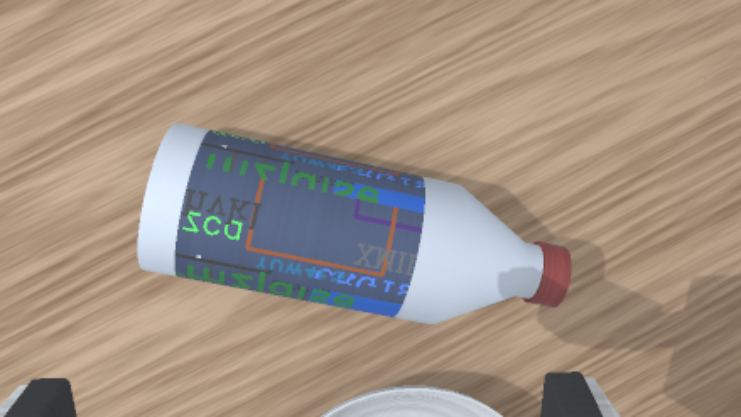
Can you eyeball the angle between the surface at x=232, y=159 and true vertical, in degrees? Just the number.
43
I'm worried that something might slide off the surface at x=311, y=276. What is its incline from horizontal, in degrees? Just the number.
30
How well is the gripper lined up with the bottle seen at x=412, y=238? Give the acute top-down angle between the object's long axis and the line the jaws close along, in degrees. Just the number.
13
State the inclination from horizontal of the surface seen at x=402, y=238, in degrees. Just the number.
13
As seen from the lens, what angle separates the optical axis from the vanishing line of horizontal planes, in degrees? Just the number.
82
